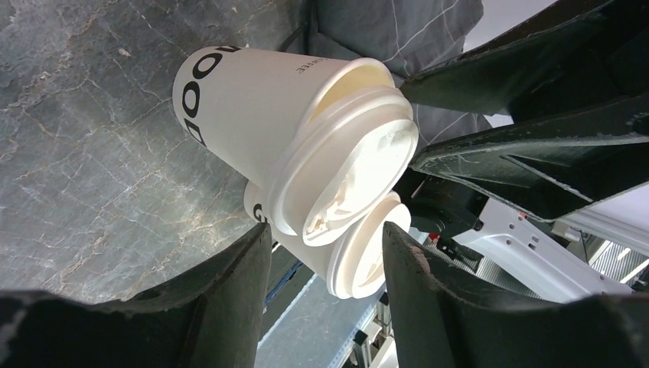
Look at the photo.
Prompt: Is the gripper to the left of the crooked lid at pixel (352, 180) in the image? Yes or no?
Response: yes

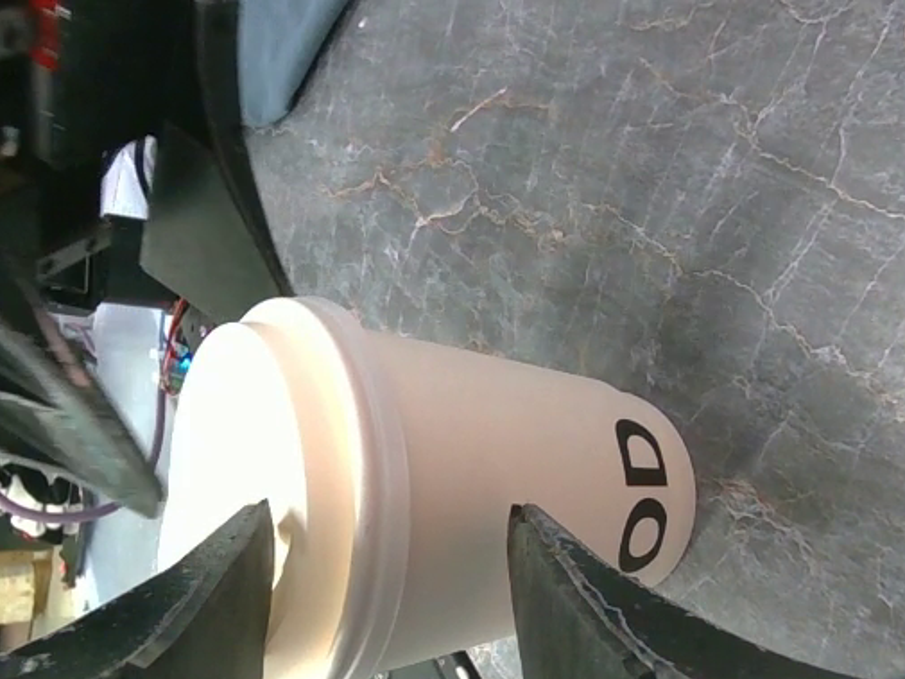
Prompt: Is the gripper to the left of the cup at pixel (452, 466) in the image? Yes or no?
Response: yes

